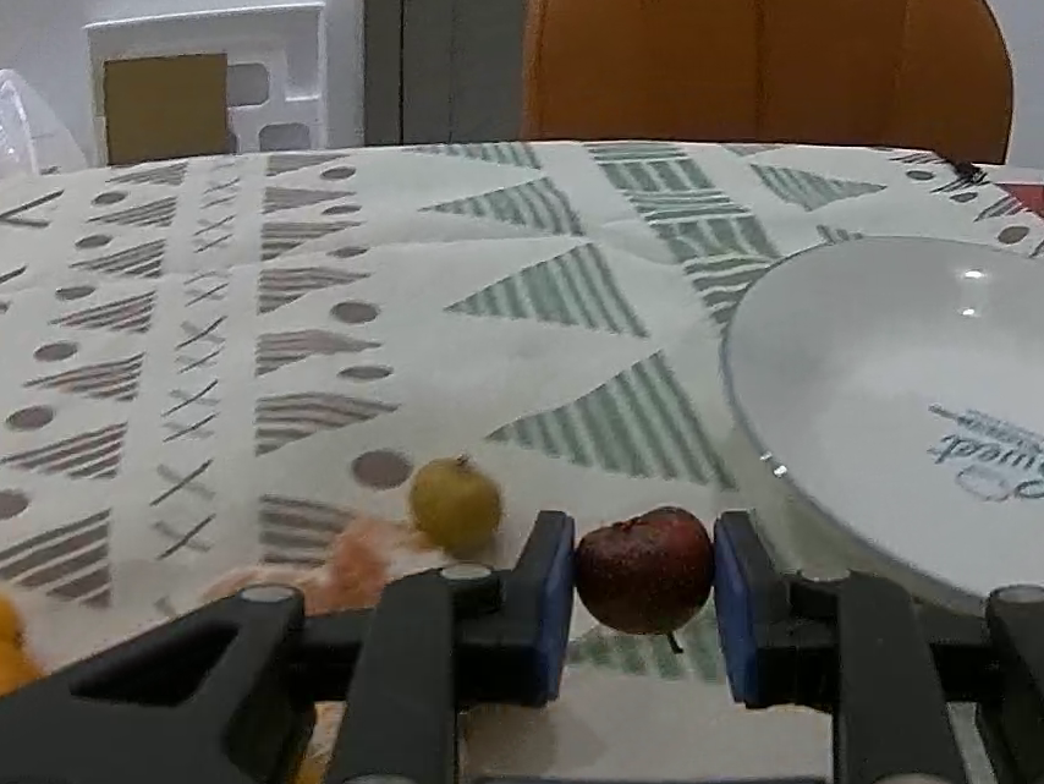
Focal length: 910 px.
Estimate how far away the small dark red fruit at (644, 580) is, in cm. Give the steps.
Actual span ~ 1.8 cm
Endpoints: (644, 514), (644, 636)
Span in the image = 636 - 514 = 122 px
Depth = focal length * actual span / span in the image = 910 * 1.8 / 122 = 13.4 cm
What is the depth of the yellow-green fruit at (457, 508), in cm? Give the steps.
Actual span ~ 2.6 cm
Endpoints: (407, 508), (503, 508)
Span in the image = 503 - 407 = 96 px
Depth = focal length * actual span / span in the image = 910 * 2.6 / 96 = 24.6 cm
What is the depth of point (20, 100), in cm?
122.4
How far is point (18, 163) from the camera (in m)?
1.200
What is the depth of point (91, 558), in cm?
21.3
